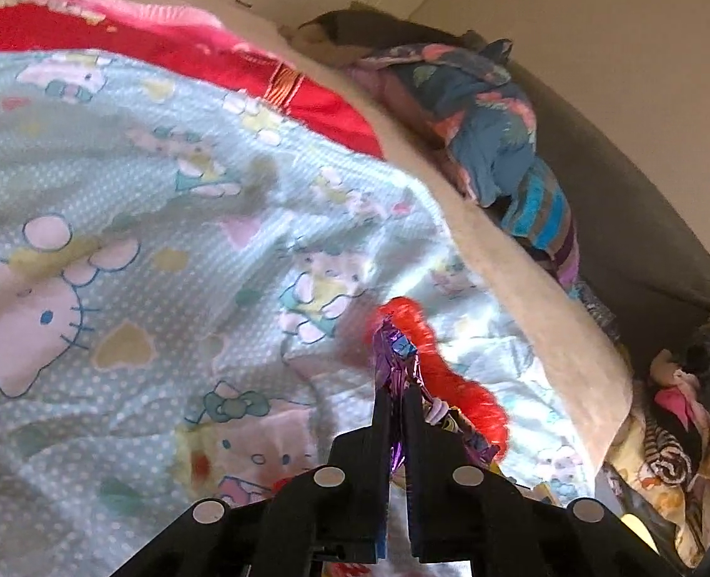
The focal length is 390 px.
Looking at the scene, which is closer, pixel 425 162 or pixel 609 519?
pixel 609 519

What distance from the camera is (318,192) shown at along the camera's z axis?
0.434 meters

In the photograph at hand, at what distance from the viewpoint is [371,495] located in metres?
0.074

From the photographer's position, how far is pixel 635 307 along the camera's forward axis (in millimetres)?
1279

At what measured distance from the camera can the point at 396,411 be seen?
0.113 metres

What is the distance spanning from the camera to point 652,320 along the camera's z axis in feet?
4.019

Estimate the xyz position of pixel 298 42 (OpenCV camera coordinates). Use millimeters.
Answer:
(-231, -924, 1226)

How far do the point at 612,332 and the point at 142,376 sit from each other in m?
1.511

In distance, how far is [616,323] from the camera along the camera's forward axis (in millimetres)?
1291

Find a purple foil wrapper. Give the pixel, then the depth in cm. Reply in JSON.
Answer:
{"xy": [395, 358], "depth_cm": 13.1}

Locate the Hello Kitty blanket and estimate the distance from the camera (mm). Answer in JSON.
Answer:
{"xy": [80, 239], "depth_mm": 186}

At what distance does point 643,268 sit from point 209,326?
166.6 cm

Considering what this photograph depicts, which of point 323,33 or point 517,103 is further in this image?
point 323,33

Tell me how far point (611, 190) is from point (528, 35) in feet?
4.082

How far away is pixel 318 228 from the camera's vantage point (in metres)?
0.360

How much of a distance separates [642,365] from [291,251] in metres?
1.577

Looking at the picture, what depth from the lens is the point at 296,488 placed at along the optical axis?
0.241ft

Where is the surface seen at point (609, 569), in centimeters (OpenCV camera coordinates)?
(4.3, 4.9, 4.2)

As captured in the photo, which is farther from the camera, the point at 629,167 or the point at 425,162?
the point at 629,167
